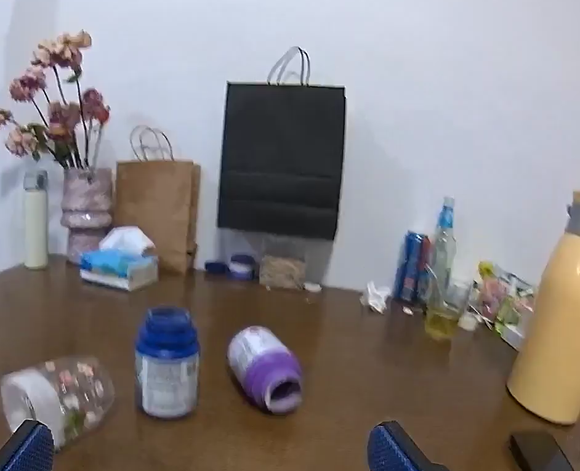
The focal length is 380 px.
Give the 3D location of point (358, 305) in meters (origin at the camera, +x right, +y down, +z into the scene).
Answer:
(0.150, 0.144, 0.797)

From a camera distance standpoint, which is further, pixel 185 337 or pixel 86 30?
pixel 86 30

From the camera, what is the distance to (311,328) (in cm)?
62.0

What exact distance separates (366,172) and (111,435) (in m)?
0.772

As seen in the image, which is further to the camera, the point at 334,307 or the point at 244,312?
the point at 334,307

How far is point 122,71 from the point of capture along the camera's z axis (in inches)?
33.59

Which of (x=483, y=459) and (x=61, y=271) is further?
(x=61, y=271)

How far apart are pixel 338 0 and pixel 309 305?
2.455ft

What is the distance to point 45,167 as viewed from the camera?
2.902 feet

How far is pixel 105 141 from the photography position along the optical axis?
34.59 inches

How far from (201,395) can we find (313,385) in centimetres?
13.8

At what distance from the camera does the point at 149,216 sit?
84.2 cm

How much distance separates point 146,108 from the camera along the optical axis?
2.847 ft

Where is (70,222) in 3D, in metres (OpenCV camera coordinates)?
(-0.510, -0.049, 0.788)

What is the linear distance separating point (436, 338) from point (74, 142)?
86.3cm

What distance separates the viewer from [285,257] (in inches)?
33.09

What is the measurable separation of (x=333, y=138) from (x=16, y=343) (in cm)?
66.0

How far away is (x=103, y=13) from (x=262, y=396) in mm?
1034

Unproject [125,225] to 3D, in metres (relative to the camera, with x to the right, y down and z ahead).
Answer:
(-0.391, -0.035, 0.855)

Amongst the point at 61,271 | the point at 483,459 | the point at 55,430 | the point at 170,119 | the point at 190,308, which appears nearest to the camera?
the point at 55,430

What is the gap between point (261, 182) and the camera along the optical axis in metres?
0.773

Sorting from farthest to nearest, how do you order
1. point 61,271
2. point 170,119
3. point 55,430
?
point 170,119
point 61,271
point 55,430

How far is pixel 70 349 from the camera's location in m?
0.411
